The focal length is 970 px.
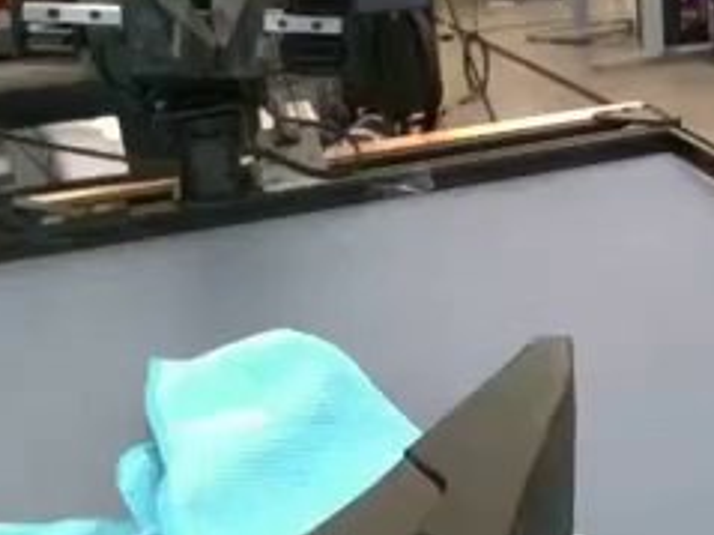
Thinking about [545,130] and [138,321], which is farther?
[545,130]

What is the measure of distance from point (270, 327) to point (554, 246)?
7.52 inches

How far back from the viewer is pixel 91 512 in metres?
0.420

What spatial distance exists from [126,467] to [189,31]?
244 mm

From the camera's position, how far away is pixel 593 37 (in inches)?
163.29

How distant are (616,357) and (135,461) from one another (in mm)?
228

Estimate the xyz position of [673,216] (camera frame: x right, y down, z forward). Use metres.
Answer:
(0.222, -0.035, 0.654)

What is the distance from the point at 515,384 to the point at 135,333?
499 millimetres

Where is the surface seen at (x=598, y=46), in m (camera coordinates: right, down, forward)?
(1.046, -0.957, 4.051)

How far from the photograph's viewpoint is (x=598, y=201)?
69.4 centimetres

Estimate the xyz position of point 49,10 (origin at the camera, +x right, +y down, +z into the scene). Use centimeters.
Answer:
(-16.1, -13.9, 55.6)

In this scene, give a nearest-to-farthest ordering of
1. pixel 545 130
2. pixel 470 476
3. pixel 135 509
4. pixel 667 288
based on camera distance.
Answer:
pixel 470 476 → pixel 135 509 → pixel 667 288 → pixel 545 130

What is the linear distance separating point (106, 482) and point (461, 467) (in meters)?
0.386

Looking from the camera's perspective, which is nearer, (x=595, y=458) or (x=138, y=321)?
(x=595, y=458)

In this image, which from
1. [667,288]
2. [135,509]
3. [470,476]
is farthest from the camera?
[667,288]

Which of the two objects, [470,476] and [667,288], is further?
[667,288]

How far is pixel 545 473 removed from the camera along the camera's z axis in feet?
0.247

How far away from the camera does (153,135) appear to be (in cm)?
74.1

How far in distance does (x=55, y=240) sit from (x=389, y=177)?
232 millimetres

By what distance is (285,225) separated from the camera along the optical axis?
0.708 m

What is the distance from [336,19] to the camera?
0.589 m

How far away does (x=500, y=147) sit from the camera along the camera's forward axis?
2.589ft

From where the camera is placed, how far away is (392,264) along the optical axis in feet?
2.047
